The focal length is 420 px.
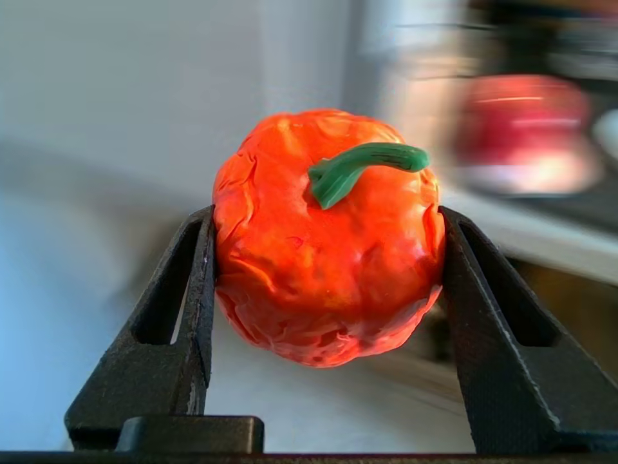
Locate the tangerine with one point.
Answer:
(324,245)

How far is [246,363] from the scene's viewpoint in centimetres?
110.7

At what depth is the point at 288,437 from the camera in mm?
1008

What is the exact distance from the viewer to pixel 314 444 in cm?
99.5

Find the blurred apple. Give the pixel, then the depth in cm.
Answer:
(524, 132), 39.7 cm

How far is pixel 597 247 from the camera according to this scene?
1.245ft

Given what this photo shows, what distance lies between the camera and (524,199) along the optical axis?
1.325ft

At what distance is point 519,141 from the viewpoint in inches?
15.70
